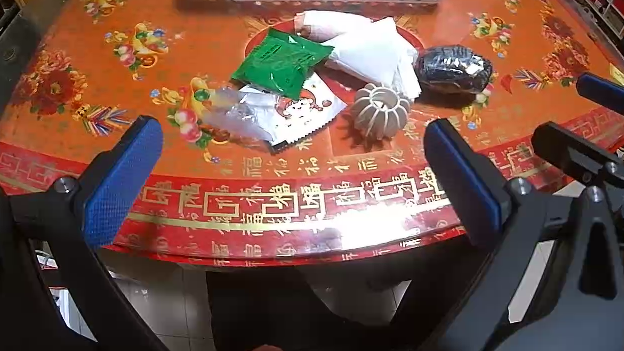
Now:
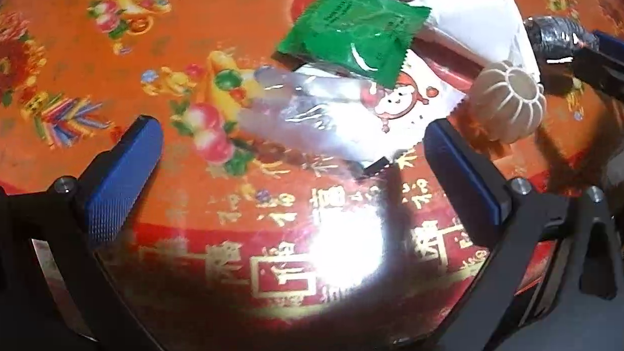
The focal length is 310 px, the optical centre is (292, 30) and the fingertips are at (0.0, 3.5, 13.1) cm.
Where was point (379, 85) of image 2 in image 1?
[288, 98]
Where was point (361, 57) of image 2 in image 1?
[275, 82]
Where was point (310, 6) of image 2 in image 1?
[254, 48]
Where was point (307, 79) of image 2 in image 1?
[245, 95]
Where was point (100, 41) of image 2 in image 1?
[123, 72]
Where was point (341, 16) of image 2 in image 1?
[272, 54]
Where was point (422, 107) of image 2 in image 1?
[316, 112]
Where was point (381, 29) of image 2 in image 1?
[293, 63]
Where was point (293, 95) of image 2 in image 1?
[236, 103]
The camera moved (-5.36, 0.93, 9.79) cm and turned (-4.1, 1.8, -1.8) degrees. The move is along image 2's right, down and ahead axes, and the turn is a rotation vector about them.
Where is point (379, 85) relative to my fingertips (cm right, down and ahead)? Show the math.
Same point in image 1: (288, 98)
Lens distortion: small
Corrected for the turn = (288, 98) rotated by (4.1, -1.8, 1.8) degrees = (277, 75)
Shift in x = 277 - 379 = -102 px
Pixels from centre = 277 - 292 = -15 px
Depth = (focal length · move right - pixels from centre · move ahead) / shift = (310 · (-5.36) - (-15) · 9.79) / (-102) = (-1661.6 - (-146.85)) / (-102) = -1514.75 / (-102) = 14.9 cm
Right of the camera ≈ 4.3 cm
Down from the camera ≈ 2.7 cm
From the fingertips = (right, down, depth) - fingertips = (4.3, 2.7, 14.9) - (0.0, 3.5, 13.1) = (4.3, -0.8, 1.8) cm
Would closing now pinch that exact spot? no
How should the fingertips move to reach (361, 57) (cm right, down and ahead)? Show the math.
Same point in image 1: (275, 82)
Lens distortion: small
Corrected for the turn = (275, 82) rotated by (4.1, -1.8, 1.8) degrees = (264, 59)
Shift in x = 264 - 361 = -97 px
Pixels from centre = 264 - 292 = -28 px
Depth = (focal length · move right - pixels from centre · move ahead) / shift = (310 · (-5.36) - (-28) · 9.79) / (-97) = (-1661.6 - (-274.12)) / (-97) = -1387.48 / (-97) = 14.3 cm
Right of the camera = (x - centre x) · depth / focal length = (361 - 292) · 14.3 / 310 = 3.2 cm
Down from the camera = (y - centre y) · depth / focal length = (57 - 30) · 14.3 / 310 = 1.2 cm
From the fingertips = (right, down, depth) - fingertips = (3.2, 1.2, 14.3) - (0.0, 3.5, 13.1) = (3.2, -2.3, 1.2) cm
Would closing now pinch that exact spot? no
